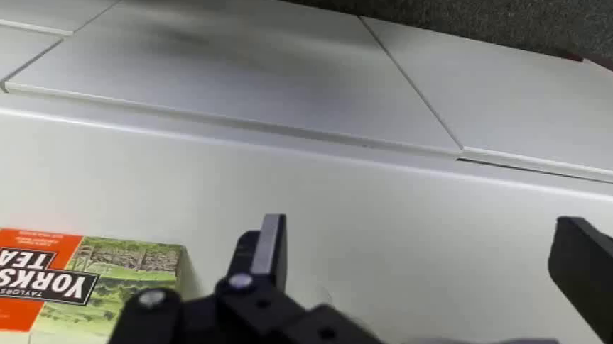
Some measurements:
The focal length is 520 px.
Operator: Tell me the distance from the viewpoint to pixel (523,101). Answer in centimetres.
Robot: 73.0 centimetres
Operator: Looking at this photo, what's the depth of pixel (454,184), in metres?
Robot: 0.467 metres
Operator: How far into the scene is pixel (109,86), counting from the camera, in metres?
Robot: 0.462 metres
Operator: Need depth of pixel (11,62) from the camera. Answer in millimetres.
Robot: 473 millimetres
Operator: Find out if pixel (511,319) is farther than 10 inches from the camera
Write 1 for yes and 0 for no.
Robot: 1
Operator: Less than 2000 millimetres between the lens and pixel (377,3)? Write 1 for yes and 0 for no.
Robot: 1
